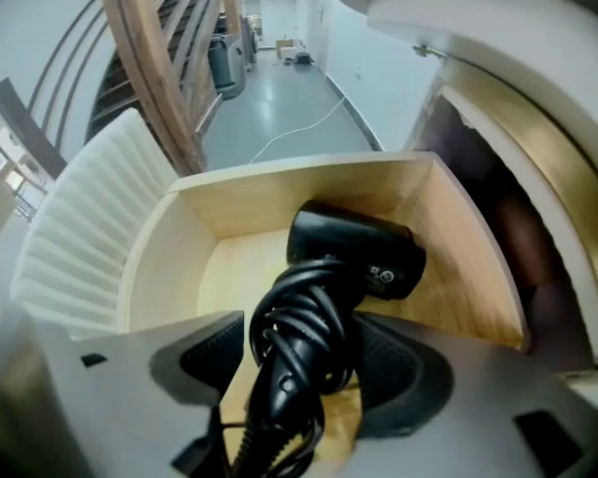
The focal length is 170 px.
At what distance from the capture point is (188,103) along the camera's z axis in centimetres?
85.0

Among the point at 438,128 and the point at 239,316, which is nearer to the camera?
the point at 239,316

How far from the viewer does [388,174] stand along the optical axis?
0.149 m

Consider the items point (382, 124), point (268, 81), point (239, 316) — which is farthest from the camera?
point (268, 81)

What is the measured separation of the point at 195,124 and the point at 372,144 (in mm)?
1346

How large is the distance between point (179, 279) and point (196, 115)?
1.432 metres

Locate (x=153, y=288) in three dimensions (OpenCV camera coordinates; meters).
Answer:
(-0.122, 0.044, 0.114)

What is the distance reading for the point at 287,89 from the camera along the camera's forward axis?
155.3 centimetres

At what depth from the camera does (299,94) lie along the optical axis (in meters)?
1.497

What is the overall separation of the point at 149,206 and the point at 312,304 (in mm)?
150

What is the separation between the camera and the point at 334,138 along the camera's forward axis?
45.56 inches

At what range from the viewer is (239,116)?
4.145 feet

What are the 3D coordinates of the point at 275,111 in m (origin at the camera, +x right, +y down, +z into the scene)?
(-0.213, -1.171, 1.315)

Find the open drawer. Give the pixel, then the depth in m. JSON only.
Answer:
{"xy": [267, 193], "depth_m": 0.151}

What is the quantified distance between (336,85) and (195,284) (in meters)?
2.331

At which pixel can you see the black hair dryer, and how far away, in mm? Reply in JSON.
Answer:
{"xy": [364, 252], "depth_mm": 126}

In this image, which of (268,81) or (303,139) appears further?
(268,81)

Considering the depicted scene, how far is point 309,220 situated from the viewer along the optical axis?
5.21 inches

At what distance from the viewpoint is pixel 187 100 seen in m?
0.825
